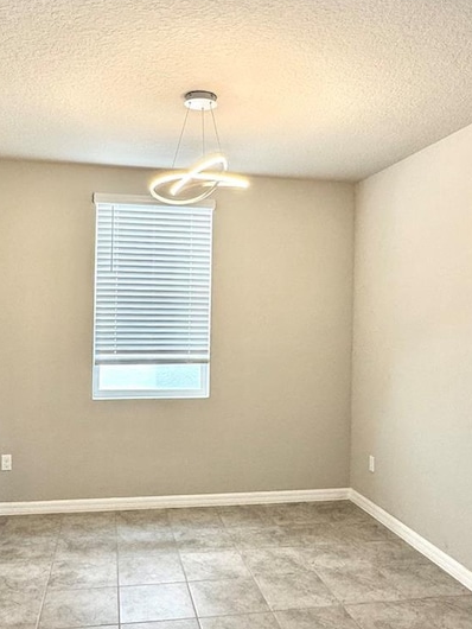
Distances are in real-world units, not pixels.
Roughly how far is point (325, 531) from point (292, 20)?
3149 millimetres

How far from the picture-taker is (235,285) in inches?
170

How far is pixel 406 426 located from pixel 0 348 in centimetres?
291

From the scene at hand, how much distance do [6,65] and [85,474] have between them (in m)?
2.83

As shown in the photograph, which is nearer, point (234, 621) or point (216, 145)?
point (234, 621)

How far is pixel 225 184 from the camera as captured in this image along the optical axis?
279cm

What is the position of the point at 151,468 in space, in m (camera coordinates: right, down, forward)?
(-0.66, 1.18, 4.13)

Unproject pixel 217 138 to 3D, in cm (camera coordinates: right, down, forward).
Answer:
(-12, -111, 343)

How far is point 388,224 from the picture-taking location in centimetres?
399

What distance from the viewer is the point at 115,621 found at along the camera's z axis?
256 centimetres

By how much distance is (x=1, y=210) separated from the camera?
152 inches

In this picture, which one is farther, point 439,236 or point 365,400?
point 365,400

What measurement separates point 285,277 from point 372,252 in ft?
2.30

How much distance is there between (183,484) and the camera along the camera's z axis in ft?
13.7

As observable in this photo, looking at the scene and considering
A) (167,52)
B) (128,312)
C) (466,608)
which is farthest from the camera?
(128,312)

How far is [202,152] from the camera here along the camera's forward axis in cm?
372

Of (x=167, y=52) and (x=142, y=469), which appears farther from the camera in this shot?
(x=142, y=469)

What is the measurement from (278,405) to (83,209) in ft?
7.05

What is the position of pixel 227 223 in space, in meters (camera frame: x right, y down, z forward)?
(-0.08, -0.72, 4.29)

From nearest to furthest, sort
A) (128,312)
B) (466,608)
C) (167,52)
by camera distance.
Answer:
(167,52) → (466,608) → (128,312)

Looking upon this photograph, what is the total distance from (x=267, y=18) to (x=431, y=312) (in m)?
2.12

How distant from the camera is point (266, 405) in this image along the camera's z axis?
171 inches

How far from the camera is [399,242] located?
12.6 ft
